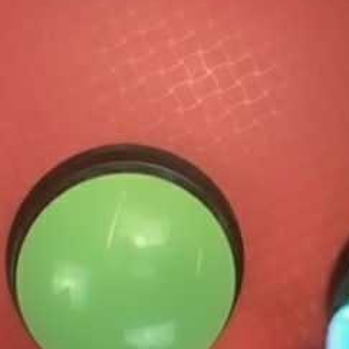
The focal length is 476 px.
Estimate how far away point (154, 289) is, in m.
0.151
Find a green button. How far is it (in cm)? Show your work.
Location: (125, 280)
Endpoints: (16, 279), (236, 279)
Apparent size = 236 - 16 = 220 px
Actual size ~ 7.1 cm
Depth = focal length * actual size / apparent size = 476 * 7.1 / 220 = 15.4 cm
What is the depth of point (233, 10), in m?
0.181
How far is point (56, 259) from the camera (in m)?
0.149
